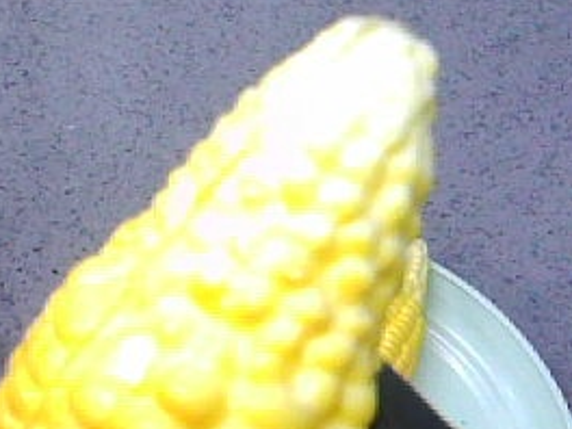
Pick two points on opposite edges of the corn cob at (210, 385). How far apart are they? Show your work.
True size ~ 3.5 cm
Edge pixels: (23, 338), (369, 426)
Apparent size = sqrt((369 - 23)**2 + (426 - 338)**2) = 357 px
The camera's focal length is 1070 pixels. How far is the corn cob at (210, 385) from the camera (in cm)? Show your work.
Distance from the camera = focal length * true size / apparent size = 1070 * 3.5 / 357 = 10.5 cm
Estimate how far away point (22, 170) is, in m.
0.51
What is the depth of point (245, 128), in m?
0.11
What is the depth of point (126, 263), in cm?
10.6
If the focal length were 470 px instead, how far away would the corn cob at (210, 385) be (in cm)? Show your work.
Distance from the camera = focal length * true size / apparent size = 470 * 3.5 / 357 = 4.6 cm
